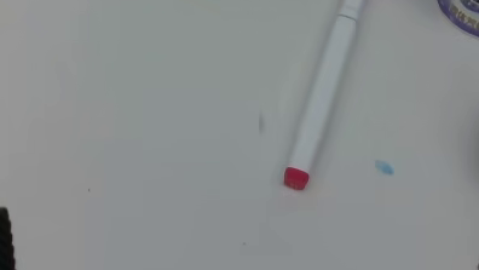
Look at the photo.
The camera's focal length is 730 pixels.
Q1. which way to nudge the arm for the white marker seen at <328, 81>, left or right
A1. Right, that's it.

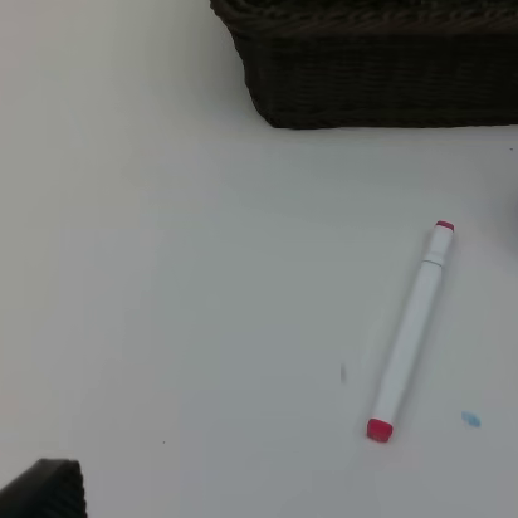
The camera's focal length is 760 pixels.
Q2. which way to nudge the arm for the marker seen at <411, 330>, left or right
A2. Right, that's it.

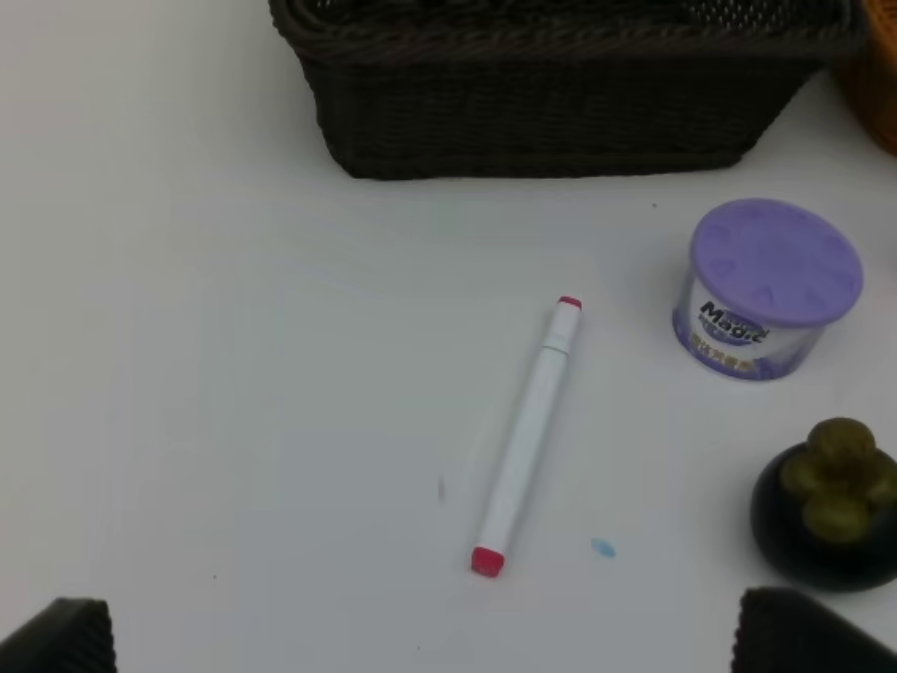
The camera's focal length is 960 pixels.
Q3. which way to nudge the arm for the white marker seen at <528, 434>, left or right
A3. Right, that's it.

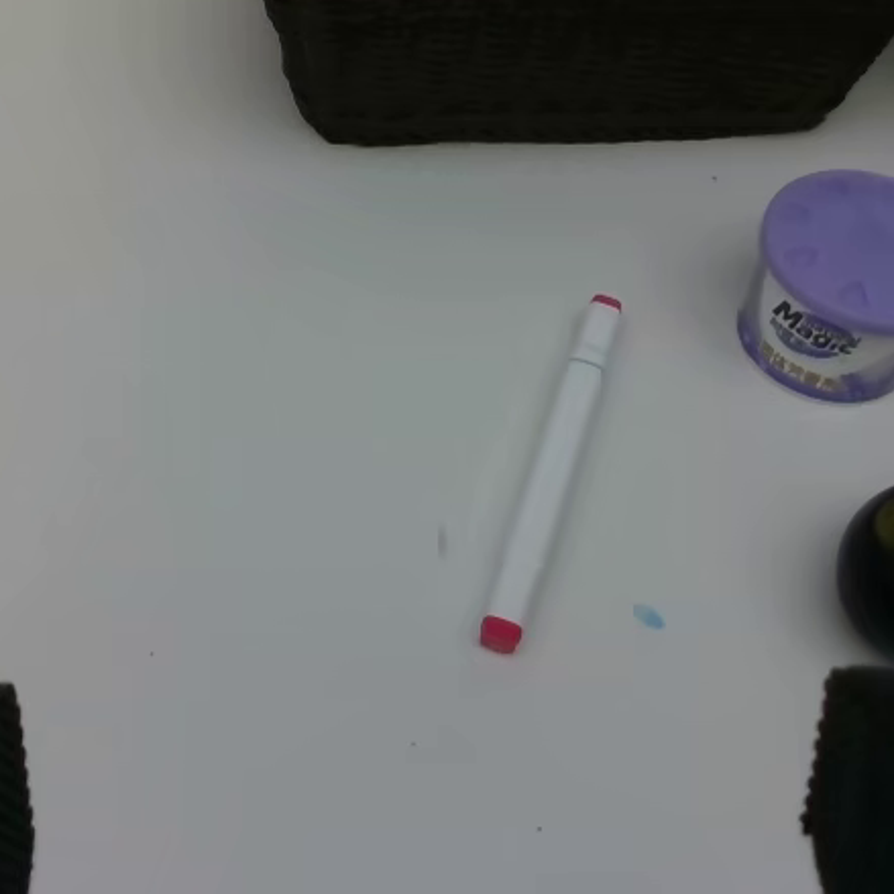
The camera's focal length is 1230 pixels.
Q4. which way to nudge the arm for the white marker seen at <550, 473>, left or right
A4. Right, that's it.

